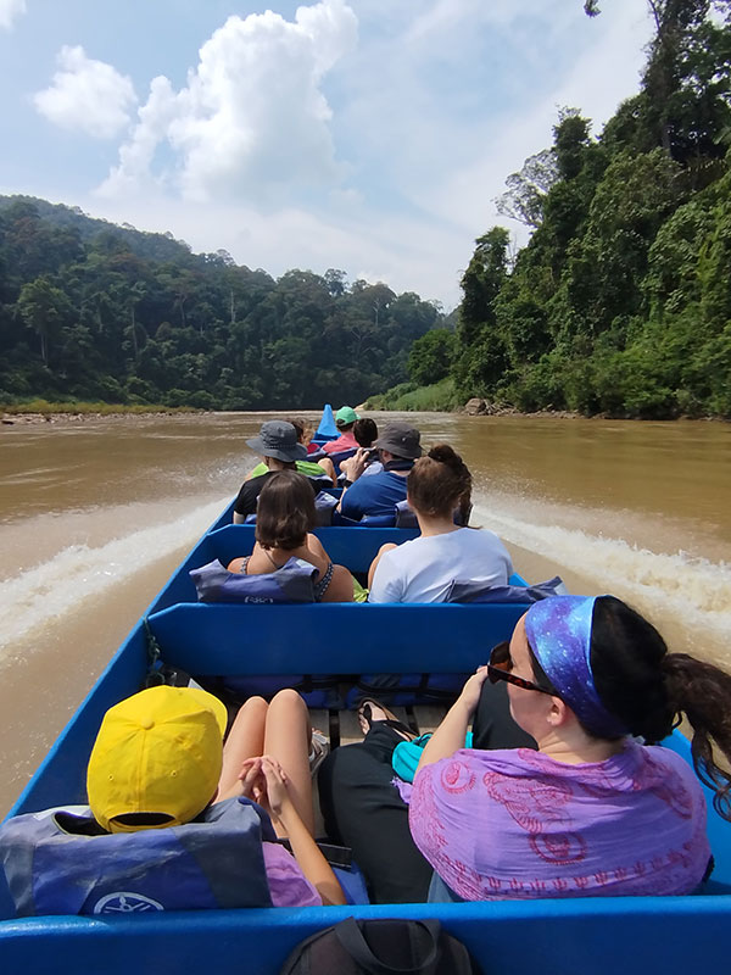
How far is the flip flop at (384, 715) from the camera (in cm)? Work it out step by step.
Endpoints: (362, 702), (411, 740)
True size ≈ 19.9 cm
Size in the image = √((411 - 362)² + (740 - 702)²) = 62 px
Focal length ≈ 610 px
Depth = focal length · true size / size in the image = 610 · 19.9 / 62 = 195.8 cm
